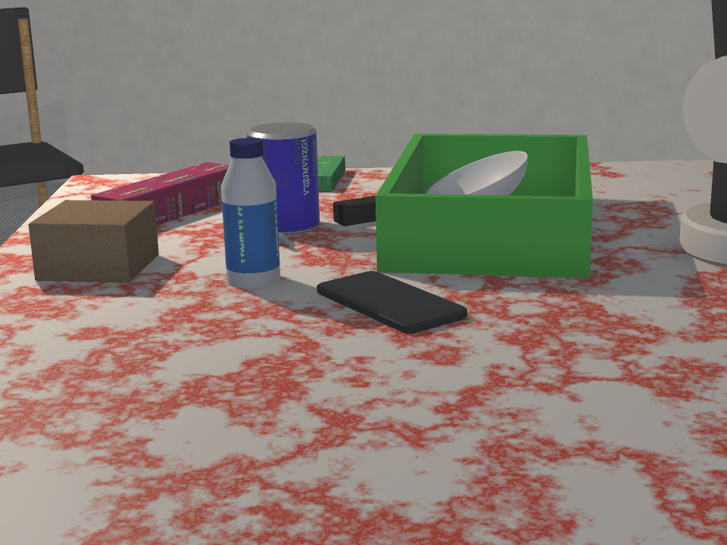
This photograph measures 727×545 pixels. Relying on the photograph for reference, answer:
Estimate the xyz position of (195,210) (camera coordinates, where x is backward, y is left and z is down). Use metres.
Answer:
(-1.322, 0.194, -0.071)

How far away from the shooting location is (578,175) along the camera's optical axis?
1144mm

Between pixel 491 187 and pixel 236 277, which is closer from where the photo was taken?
pixel 236 277

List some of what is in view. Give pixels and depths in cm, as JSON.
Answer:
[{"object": "bottle", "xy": [250, 218], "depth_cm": 103.8}]

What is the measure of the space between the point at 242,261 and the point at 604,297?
0.328m

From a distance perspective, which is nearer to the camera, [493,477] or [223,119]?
[493,477]

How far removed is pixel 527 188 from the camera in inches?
52.85

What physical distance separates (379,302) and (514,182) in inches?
11.39

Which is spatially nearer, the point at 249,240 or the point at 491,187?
the point at 249,240

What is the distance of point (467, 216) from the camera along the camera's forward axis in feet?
3.496

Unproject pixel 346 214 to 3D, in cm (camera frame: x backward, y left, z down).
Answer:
(-125.0, 1.9, -6.3)

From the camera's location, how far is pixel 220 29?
452.5cm

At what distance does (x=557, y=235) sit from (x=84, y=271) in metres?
0.445

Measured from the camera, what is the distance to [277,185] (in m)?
1.203

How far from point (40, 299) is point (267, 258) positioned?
0.688ft

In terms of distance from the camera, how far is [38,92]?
481.9 centimetres

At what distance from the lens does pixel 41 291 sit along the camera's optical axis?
1.065 m

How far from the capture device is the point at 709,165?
1.492m
